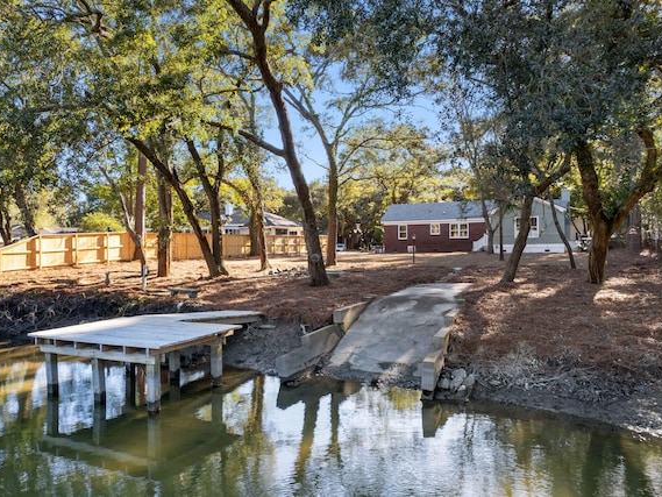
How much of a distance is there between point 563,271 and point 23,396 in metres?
16.4

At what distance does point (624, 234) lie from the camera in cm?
3008

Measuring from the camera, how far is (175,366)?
1010cm

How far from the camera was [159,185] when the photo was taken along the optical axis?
1705 centimetres

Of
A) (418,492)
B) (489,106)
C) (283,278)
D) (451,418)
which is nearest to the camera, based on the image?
(418,492)

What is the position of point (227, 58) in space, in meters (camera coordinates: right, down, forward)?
(-3.14, -5.74, 15.06)

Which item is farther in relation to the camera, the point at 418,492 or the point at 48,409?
the point at 48,409

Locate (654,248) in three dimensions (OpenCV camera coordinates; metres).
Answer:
(16.99, 0.00, 26.57)

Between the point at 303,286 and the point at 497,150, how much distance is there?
7.86 metres

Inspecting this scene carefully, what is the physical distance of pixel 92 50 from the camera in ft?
40.5

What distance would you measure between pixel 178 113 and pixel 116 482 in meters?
8.95

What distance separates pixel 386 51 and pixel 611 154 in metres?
4.19

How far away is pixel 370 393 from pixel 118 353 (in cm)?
451

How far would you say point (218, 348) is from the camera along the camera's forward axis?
9.97 m

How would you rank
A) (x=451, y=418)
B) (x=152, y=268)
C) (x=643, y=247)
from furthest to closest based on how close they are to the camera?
(x=643, y=247) → (x=152, y=268) → (x=451, y=418)

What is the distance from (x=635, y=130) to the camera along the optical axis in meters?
8.32

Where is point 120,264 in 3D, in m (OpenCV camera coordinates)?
(-10.28, 0.80, 24.20)

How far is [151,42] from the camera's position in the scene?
12469 mm

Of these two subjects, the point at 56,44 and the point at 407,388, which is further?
the point at 56,44

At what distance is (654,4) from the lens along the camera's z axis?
1052 centimetres

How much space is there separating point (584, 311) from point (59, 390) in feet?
36.5

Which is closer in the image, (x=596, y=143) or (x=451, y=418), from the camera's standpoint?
(x=451, y=418)

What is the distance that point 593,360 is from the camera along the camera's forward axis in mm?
8707
